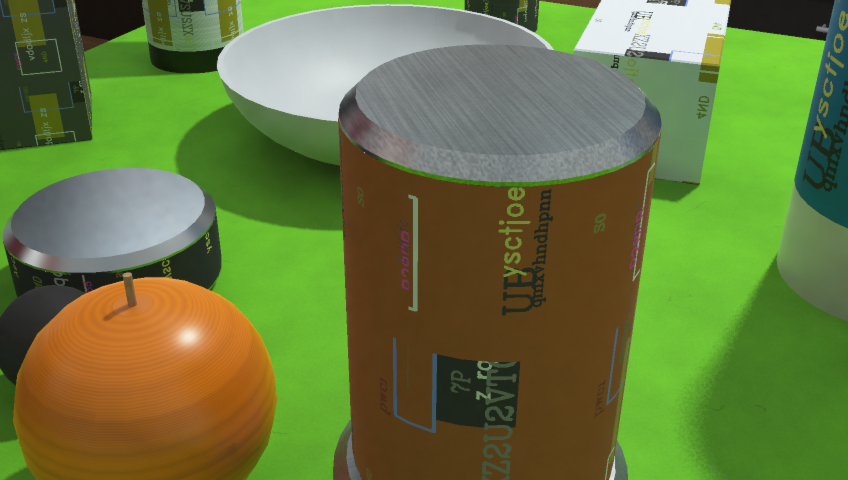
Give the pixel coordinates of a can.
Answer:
(114,231)

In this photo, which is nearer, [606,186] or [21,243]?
[606,186]

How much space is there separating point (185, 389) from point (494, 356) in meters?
0.096

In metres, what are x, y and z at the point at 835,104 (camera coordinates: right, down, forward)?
(0.158, -0.052, 0.372)

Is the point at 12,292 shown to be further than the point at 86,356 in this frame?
Yes

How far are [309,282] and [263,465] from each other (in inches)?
4.38

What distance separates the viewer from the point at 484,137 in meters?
0.201

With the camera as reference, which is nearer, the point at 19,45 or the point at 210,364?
the point at 210,364

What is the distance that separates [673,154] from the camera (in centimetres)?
49.3

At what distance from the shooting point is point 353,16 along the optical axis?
1.956 ft

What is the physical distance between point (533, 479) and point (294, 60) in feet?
1.295

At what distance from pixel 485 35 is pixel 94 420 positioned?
388 mm

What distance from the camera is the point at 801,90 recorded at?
611 millimetres

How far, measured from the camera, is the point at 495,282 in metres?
0.204

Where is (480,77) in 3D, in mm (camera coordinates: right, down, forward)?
(13, -39, 230)

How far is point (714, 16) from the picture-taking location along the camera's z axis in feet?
1.734

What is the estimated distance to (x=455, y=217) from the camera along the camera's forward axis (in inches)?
7.79

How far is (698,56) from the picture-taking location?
47.4 cm
